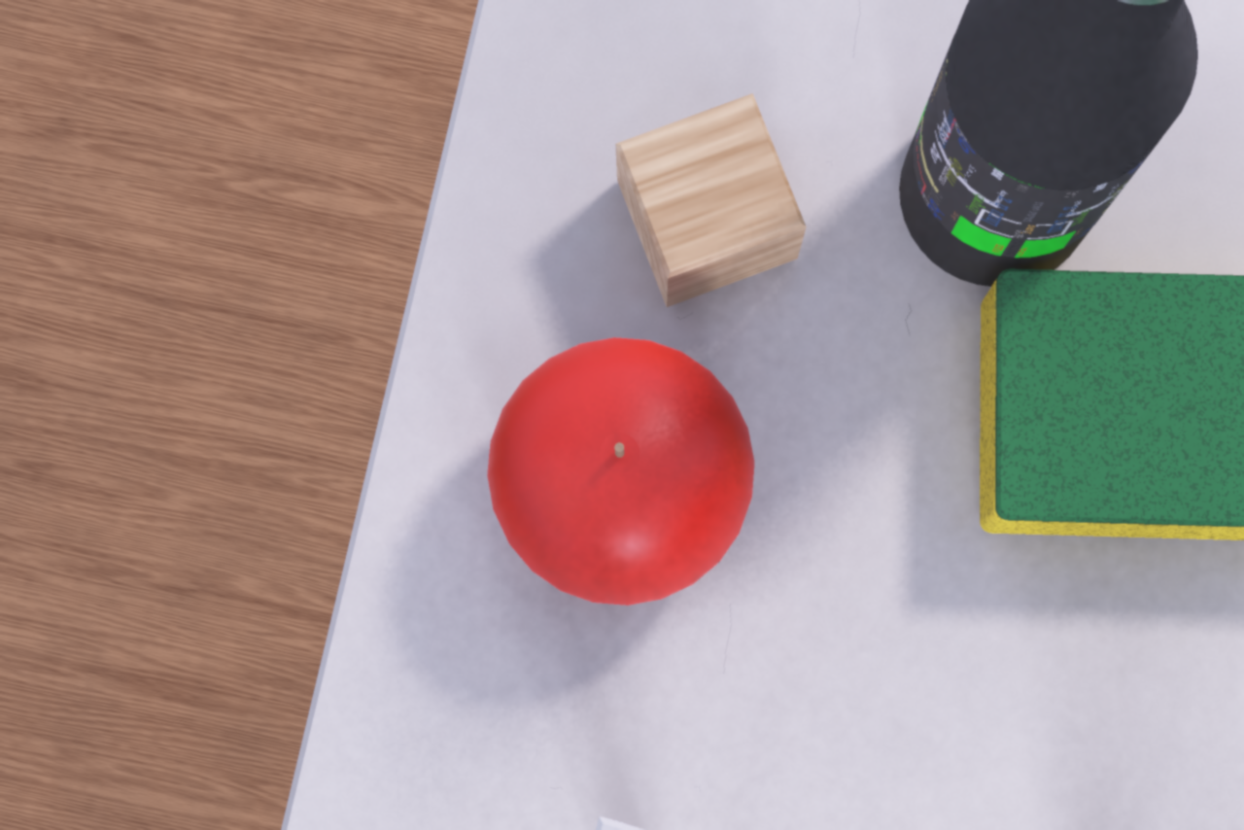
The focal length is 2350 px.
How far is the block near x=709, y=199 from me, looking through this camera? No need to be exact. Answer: approx. 0.68 m
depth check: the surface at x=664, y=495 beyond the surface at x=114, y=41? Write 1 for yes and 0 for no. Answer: 0
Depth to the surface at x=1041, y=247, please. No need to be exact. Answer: approx. 0.67 m
